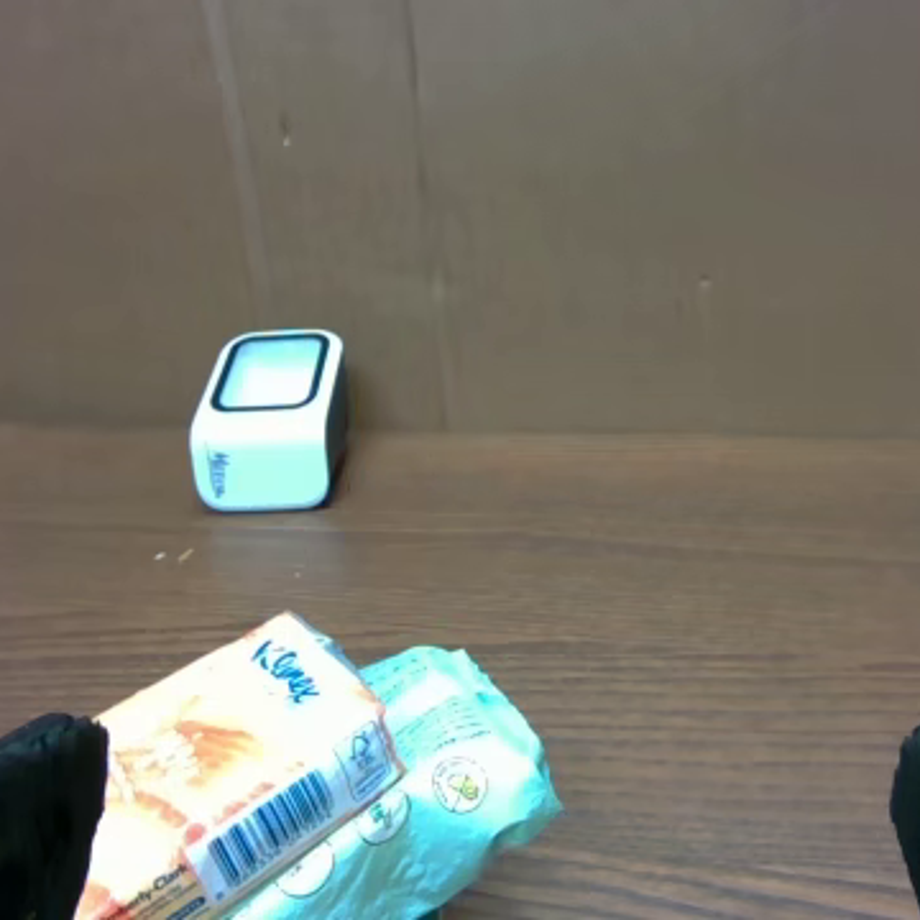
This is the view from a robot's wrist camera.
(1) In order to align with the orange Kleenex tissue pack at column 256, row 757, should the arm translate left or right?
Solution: left
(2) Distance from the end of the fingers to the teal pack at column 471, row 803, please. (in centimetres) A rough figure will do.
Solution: 10 centimetres
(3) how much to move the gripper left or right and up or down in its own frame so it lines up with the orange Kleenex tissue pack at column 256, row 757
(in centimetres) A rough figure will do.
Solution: left 5 centimetres / down 6 centimetres
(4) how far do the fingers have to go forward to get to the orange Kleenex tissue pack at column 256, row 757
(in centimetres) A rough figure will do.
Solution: 6 centimetres
